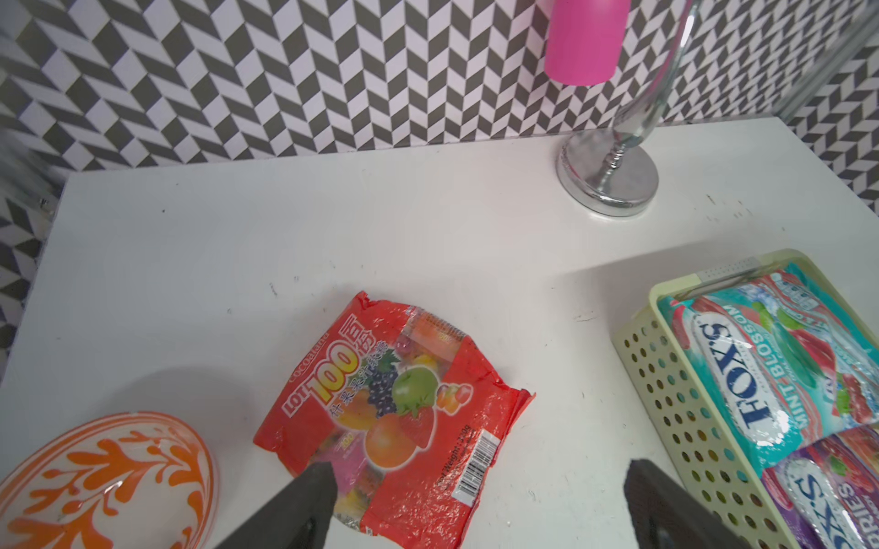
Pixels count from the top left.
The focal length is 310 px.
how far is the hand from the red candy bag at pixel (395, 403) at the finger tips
158 millimeters.
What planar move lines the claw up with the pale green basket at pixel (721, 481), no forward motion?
Right: 202 millimeters and down: 144 millimeters.
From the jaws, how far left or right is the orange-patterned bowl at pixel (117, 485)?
Left: 241 millimeters.
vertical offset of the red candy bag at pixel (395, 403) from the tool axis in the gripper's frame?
Down: 93 millimeters.
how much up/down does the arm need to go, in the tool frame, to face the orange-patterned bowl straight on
Down: 118 millimeters.
